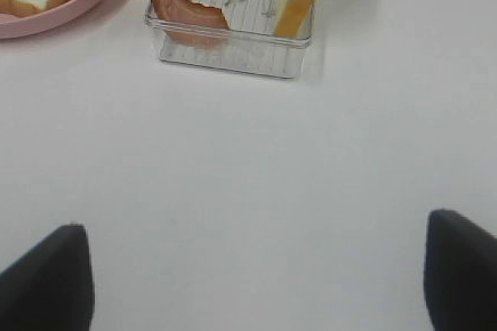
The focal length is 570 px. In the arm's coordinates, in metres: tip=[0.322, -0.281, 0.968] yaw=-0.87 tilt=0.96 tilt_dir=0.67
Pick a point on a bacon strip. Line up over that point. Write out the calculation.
Bacon strip: pixel (173, 6)
Where the gripper would land: below the image
Offset right in the image ~ -0.045 m
Offset up in the image ~ 0.286 m
Image right, in the arm's axes = (cos(yaw), sin(yaw)) = (cos(-0.87), sin(-0.87)) = (0.645, -0.764)
Image up, in the arm's axes = (-sin(yaw), cos(yaw)) = (0.764, 0.645)
Move = offset right * image right + offset up * image up = -0.045 * (0.645, -0.764) + 0.286 * (0.764, 0.645) = (0.189, 0.219) m
New position = tip + move = (0.322, -0.281) + (0.189, 0.219) = (0.511, -0.062) m
Distance to move = sqrt(0.189**2 + 0.219**2) = 0.289 m
Already lined up (within 0.02 m)? 0.289 >= 0.02, so no
